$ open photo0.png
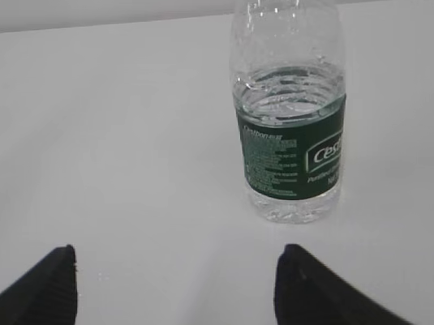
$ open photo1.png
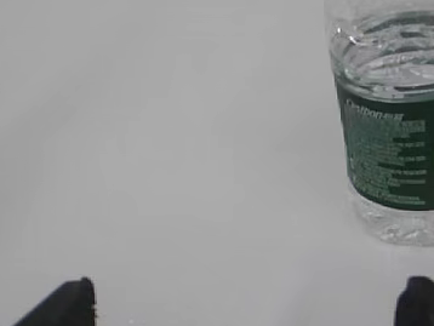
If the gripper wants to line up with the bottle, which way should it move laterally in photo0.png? Right.
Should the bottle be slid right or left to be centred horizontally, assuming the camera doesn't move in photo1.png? Left.
